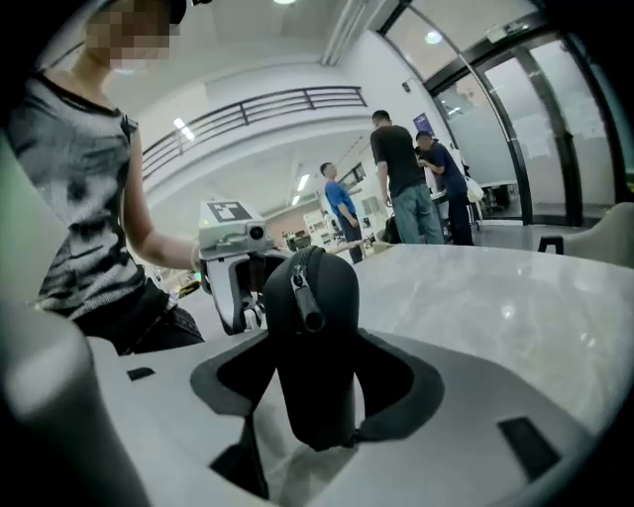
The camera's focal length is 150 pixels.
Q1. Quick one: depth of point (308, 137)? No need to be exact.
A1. Somewhere near 200 cm.

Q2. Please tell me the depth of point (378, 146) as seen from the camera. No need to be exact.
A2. The camera is 100 cm from point (378, 146).

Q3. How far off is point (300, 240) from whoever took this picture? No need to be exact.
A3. 429 cm from the camera.

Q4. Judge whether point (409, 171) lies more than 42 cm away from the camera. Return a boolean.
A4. true

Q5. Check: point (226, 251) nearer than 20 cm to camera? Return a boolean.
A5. true

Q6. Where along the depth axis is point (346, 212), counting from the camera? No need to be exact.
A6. I'd estimate 179 cm.

